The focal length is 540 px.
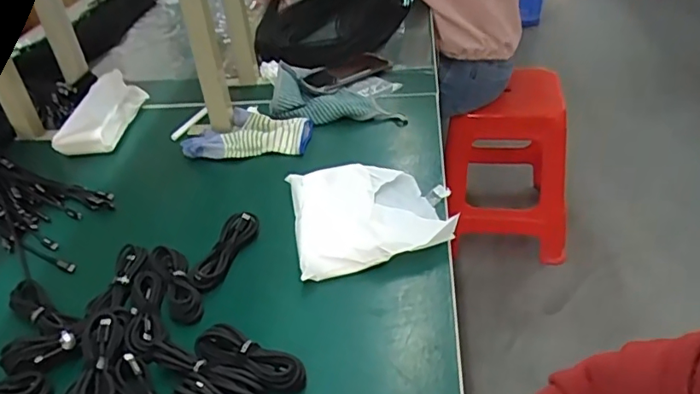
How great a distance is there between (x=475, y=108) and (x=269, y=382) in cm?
117.1

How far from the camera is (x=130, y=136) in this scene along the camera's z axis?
0.849 metres

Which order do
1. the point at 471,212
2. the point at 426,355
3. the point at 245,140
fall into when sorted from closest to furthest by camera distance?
the point at 426,355, the point at 245,140, the point at 471,212

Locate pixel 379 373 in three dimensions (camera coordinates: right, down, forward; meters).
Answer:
(0.026, 0.155, 0.475)

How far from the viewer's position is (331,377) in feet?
1.552

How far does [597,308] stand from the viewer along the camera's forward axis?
61.50 inches

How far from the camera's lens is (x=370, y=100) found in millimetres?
840

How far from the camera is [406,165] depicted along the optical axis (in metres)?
0.752

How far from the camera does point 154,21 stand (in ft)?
4.369

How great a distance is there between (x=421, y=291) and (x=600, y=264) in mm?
1246

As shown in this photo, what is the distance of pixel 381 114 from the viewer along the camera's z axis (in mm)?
831

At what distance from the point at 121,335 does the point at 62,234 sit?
0.235m

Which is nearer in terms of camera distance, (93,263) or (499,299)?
(93,263)

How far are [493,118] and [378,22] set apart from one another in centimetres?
46.5

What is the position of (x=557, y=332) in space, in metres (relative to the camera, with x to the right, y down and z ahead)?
(0.568, 0.369, 1.480)

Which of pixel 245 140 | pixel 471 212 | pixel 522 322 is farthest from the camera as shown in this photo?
pixel 471 212

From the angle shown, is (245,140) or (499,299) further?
(499,299)

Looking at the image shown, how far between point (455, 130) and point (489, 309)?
49.1 centimetres

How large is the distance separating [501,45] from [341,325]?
97.9 centimetres

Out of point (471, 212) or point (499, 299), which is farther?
point (471, 212)

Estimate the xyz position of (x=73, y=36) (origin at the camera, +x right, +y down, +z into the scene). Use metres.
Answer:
(-0.485, -0.283, 0.952)

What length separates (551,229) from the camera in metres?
1.636

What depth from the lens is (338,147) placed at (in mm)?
807
